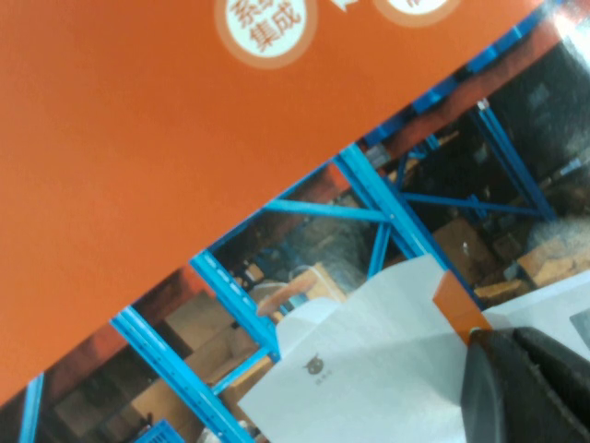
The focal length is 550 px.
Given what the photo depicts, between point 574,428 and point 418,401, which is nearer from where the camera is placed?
point 574,428

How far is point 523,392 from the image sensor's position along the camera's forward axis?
0.084m

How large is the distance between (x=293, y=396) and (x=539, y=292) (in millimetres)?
48

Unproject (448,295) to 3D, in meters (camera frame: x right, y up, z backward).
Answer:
(0.028, -0.012, -0.100)

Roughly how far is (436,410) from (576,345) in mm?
28

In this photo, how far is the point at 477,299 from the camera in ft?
0.332

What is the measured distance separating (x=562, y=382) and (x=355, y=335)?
3.4 centimetres

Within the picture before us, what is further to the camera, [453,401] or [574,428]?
[453,401]

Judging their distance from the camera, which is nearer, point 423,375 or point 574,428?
point 574,428

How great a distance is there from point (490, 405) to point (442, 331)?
0.017 m

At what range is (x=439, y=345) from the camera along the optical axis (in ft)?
0.332

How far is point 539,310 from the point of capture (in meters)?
0.102

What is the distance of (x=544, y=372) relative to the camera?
0.094m

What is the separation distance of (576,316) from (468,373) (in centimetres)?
2.3

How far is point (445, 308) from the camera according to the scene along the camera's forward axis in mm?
100

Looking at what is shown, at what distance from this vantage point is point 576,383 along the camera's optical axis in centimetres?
8.8

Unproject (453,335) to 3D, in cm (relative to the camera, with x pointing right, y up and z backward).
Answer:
(2.9, -1.9, -10.1)

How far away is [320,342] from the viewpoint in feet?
0.325

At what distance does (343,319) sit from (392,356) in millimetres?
12

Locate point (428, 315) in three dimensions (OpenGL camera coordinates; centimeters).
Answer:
(2.4, -1.6, -10.0)

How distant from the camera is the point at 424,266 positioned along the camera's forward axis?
3.86 inches
